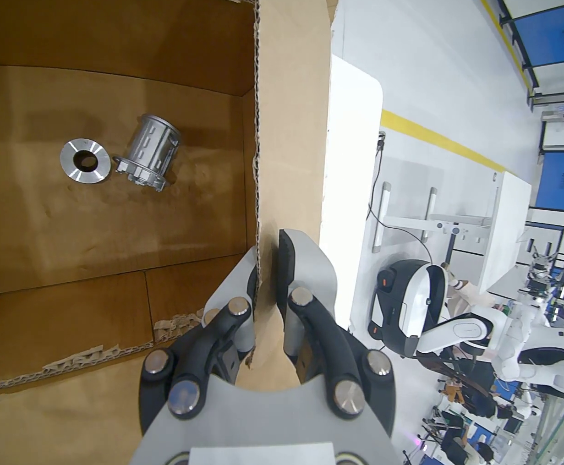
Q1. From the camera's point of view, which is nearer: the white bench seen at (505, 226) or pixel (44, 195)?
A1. pixel (44, 195)

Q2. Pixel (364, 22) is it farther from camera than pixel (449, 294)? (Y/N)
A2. N

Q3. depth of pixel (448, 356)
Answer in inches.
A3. 62.1

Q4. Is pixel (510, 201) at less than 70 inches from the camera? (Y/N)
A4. Y

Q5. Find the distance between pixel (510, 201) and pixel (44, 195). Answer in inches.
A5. 64.7

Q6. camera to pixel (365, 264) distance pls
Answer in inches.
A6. 58.2

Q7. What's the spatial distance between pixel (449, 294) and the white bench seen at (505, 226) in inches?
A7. 30.6

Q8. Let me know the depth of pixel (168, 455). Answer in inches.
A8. 2.0

